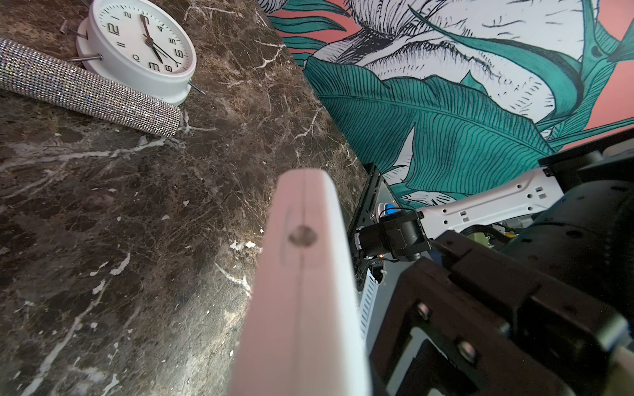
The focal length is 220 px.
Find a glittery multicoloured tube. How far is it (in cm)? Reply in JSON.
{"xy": [56, 83], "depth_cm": 19.7}
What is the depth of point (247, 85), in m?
0.429
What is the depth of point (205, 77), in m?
0.364
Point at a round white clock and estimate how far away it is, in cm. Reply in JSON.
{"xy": [144, 46], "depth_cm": 26.0}
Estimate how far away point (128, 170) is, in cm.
24.5
